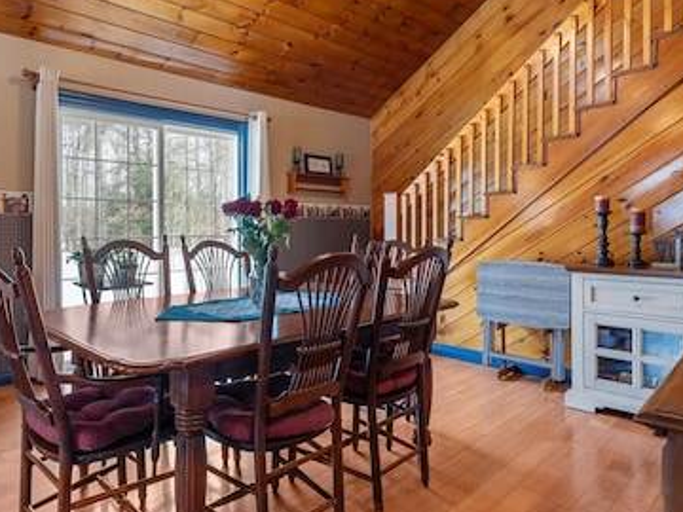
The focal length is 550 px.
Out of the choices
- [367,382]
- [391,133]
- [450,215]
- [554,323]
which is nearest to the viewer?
[367,382]

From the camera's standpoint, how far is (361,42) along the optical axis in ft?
16.6

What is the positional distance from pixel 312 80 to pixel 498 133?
1808 mm

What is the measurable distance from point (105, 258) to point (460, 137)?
3.06 meters

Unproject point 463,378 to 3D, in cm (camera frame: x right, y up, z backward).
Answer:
(86, -89, -426)

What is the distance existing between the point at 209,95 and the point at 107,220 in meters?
1.46

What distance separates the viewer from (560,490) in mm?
2610

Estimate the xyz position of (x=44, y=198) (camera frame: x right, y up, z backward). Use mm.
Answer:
(-2007, 390, -3389)

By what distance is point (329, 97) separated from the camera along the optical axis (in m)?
5.65

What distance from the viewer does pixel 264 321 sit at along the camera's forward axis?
1.66m

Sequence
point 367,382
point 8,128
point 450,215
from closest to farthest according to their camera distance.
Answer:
point 367,382
point 8,128
point 450,215

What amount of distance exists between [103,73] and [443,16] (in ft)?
10.8

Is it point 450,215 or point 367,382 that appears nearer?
point 367,382

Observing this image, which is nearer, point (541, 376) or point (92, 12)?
point (92, 12)

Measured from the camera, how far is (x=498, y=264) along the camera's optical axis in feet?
13.9

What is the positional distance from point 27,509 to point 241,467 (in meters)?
1.01

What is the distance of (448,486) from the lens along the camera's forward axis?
102 inches

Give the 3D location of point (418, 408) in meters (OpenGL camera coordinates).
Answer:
(0.32, -0.68, -2.59)

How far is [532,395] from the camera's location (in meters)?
3.95

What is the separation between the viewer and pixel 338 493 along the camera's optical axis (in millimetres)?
2030

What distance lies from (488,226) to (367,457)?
7.73 ft

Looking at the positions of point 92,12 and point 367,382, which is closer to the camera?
point 367,382

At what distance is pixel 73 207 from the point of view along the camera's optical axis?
147 inches
